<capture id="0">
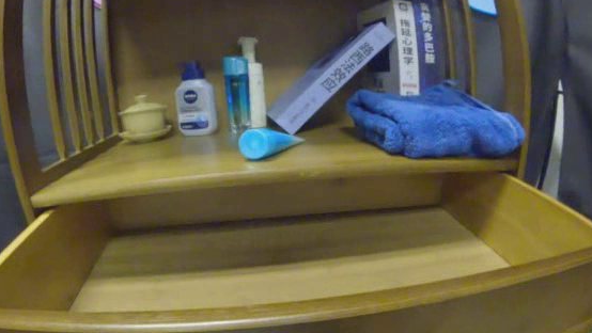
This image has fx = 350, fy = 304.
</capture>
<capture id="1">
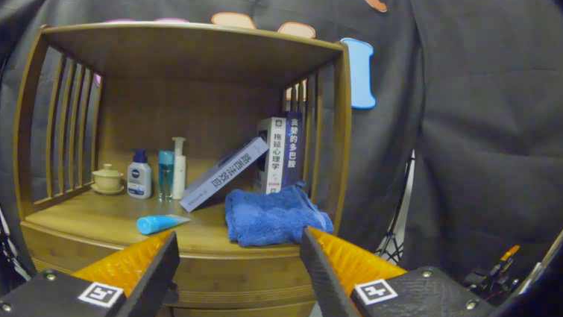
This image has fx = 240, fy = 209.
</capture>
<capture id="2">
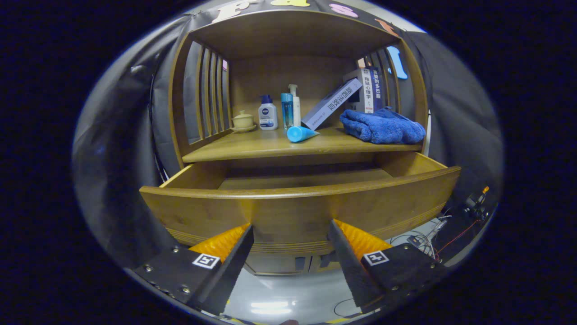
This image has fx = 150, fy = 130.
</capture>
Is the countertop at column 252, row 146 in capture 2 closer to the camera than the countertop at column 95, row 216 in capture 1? yep
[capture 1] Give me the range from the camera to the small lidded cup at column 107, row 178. 49.3 cm
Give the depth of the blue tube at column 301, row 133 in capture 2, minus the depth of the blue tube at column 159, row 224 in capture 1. -8.6 cm
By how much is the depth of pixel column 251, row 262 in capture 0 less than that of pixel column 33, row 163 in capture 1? 10.2 cm
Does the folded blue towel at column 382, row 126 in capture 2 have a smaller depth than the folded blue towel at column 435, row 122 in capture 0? yep
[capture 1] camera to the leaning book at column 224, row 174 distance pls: 51.4 cm
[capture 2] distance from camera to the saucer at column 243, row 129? 46.9 cm
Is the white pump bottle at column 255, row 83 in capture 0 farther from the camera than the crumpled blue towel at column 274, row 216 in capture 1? yep
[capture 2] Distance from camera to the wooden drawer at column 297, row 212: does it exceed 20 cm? nope
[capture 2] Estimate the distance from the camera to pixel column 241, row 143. 31.5 cm
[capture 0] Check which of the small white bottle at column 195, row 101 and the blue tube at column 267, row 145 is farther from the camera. the small white bottle
